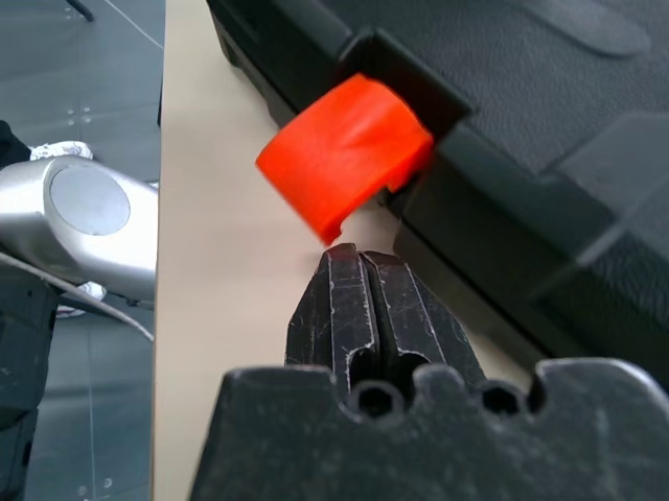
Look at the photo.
What's the camera depth reading for point (253, 71)? Round it. Tell me briefly.

Point (253, 71) is at a depth of 17 cm.

Give me the depth of point (488, 136). Round it. Tell me briefly.

Relative to the camera, point (488, 136) sits at a depth of 10 cm.

What's the distance between the orange latch at (345, 151) and point (105, 480)? Round it. Tell me briefly.

Point (105, 480) lies at a distance from the orange latch at (345, 151) of about 93 cm.

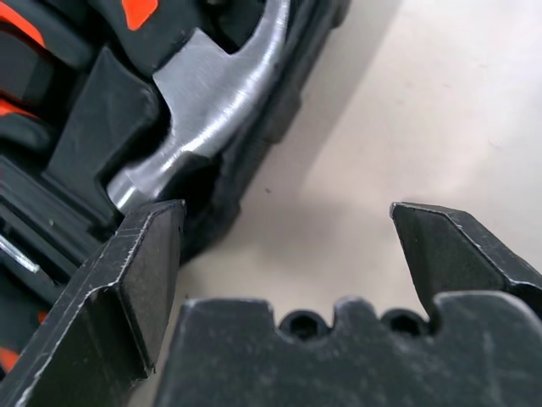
What's the camera depth reading for the hammer at (212, 111)? Round it. Tell me briefly.

The hammer at (212, 111) is at a depth of 10 cm.

Give me the depth of point (74, 219). Round it. Tell me briefly.

Relative to the camera, point (74, 219) sits at a depth of 11 cm.

What's the distance between point (494, 94) and the hammer at (212, 111)? Round it. Tell me briefly.

The hammer at (212, 111) lies at a distance from point (494, 94) of about 9 cm.

